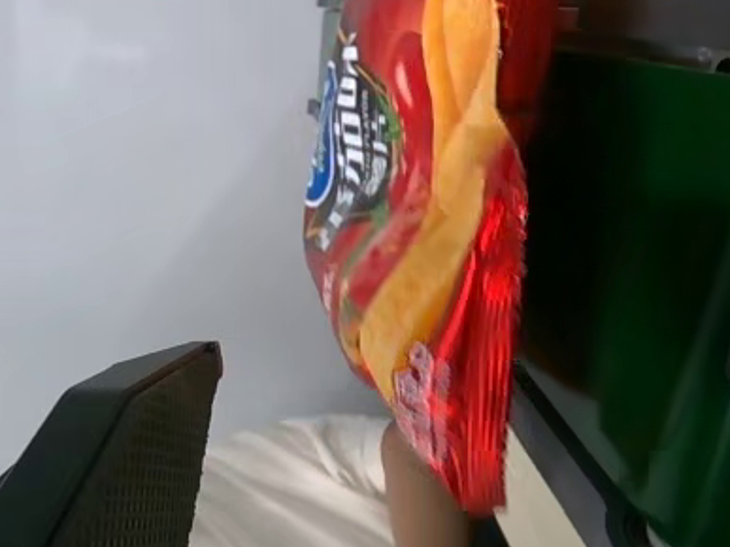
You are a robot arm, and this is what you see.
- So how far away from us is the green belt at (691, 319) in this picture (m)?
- 0.11 m.
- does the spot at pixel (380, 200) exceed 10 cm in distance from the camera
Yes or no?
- yes
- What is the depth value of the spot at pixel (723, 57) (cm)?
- Roughly 11 cm from the viewpoint.
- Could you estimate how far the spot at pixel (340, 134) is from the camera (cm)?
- The camera is 19 cm from the spot at pixel (340, 134).
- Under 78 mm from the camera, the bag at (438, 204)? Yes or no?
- no
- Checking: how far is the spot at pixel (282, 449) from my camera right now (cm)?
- 83 cm.
